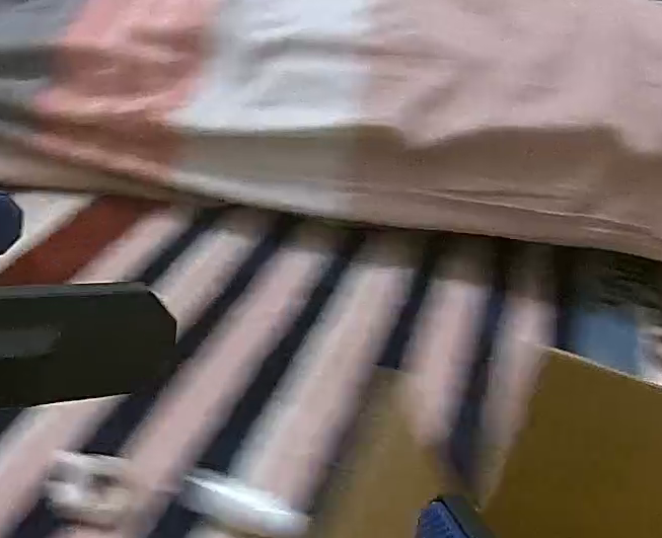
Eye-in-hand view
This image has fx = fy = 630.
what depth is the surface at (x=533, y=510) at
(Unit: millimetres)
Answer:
I'd estimate 216 millimetres.
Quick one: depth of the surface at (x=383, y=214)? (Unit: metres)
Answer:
The surface at (x=383, y=214) sits about 0.547 metres away.
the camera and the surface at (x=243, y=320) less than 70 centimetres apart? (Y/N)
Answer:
Y
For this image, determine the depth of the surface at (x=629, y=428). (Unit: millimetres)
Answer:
Depth: 201 millimetres.
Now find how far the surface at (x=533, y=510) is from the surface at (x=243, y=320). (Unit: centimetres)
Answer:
Close to 29.5 centimetres.
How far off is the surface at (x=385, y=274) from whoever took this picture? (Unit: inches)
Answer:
It's about 21.4 inches away.
